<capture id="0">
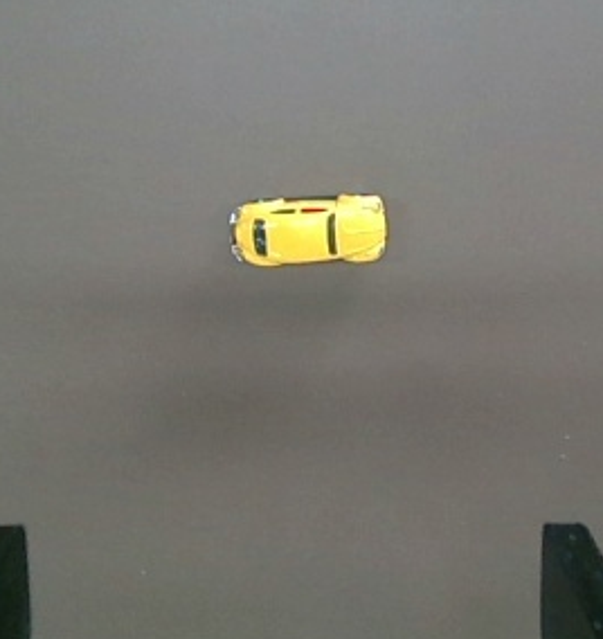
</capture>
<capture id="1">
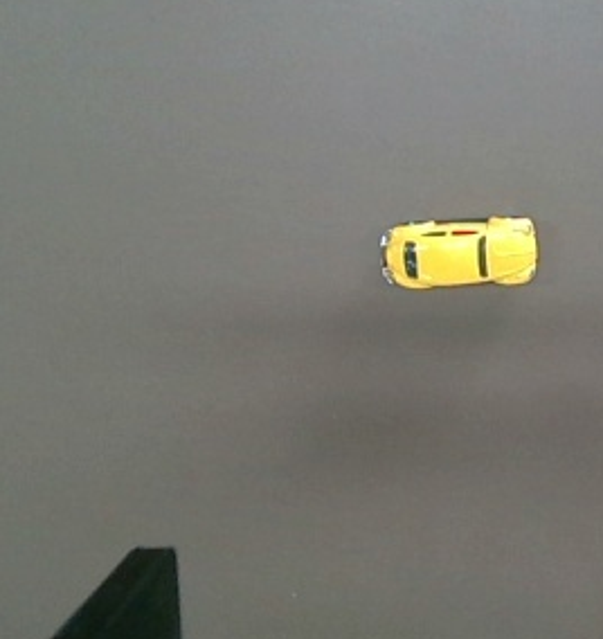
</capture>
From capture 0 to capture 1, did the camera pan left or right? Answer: Left.
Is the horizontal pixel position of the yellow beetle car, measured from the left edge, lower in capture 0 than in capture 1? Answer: Yes.
